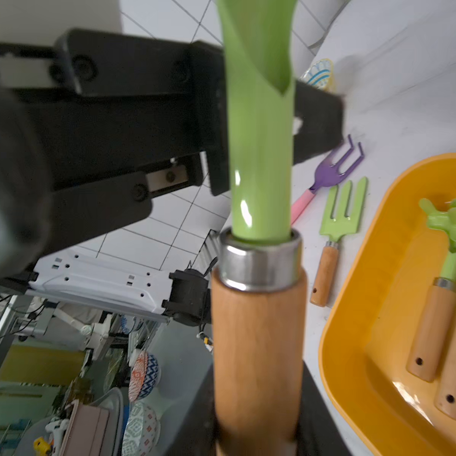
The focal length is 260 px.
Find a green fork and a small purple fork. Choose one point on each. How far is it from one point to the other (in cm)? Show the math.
Green fork: pixel (340, 225), depth ~ 39.7 cm
Small purple fork: pixel (327, 176), depth ~ 46.3 cm
Gap in the image plane ~ 8.3 cm
Depth gap = 46.3 - 39.7 = 6.6 cm
Total distance = sqrt(gap in the image plane**2 + depth gap**2) = sqrt(8.3**2 + 6.6**2) = 10.6 cm
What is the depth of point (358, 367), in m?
0.29
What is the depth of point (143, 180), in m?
0.10
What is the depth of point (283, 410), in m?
0.06
